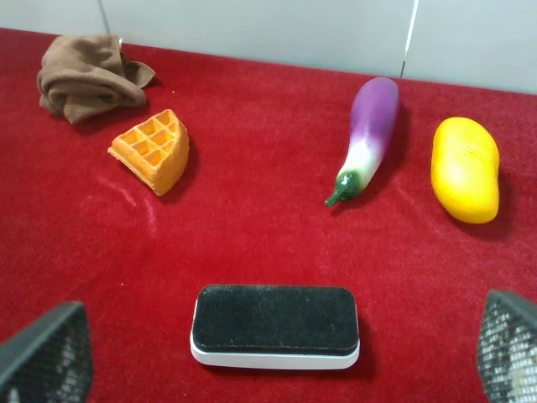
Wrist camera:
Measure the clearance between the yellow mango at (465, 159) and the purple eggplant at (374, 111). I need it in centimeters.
4
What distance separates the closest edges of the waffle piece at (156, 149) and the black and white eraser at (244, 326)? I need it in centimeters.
14
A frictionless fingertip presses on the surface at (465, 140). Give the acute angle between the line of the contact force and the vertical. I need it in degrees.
5
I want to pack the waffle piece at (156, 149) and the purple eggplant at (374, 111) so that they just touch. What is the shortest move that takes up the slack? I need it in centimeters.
15
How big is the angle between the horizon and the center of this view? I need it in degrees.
48
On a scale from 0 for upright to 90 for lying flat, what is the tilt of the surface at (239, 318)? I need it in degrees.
88
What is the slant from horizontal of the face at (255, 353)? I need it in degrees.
72
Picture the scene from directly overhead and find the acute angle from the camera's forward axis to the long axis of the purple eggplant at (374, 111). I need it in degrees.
17
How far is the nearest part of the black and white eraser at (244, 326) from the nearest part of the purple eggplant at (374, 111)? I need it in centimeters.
11
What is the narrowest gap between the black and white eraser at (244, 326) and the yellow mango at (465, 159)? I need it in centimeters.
14
